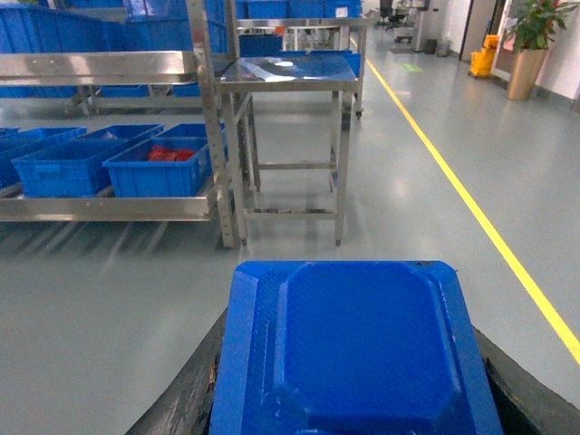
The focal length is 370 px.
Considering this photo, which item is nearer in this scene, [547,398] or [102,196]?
[547,398]

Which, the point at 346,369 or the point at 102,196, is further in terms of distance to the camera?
the point at 102,196

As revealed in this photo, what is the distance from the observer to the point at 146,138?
79.87 inches

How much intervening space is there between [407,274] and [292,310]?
0.024 m

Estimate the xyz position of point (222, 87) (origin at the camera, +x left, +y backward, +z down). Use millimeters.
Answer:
(294, -1409, -539)

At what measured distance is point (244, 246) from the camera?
1837 millimetres

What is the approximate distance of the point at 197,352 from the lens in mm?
74

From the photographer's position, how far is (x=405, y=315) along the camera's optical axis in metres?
0.069

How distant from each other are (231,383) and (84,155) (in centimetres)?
215.4

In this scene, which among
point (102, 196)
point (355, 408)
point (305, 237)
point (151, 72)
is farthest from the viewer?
point (305, 237)

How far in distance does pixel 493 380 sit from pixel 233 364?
0.049 meters

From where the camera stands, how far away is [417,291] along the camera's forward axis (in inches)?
2.82

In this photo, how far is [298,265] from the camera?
0.246 ft

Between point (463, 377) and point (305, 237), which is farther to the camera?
point (305, 237)

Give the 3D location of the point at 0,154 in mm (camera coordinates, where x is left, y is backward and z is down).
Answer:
(1321, -1618, -323)

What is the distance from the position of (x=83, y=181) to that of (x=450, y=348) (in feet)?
5.687

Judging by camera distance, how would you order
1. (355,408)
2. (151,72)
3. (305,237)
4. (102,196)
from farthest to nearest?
(305,237)
(102,196)
(151,72)
(355,408)

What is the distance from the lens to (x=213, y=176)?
1582mm

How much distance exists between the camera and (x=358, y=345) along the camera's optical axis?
66mm

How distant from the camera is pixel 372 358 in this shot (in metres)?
0.065

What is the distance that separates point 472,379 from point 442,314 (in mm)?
12

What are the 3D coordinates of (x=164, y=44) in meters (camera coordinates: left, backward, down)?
(0.615, -1.669, -0.836)

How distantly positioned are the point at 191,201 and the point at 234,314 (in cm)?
150.4
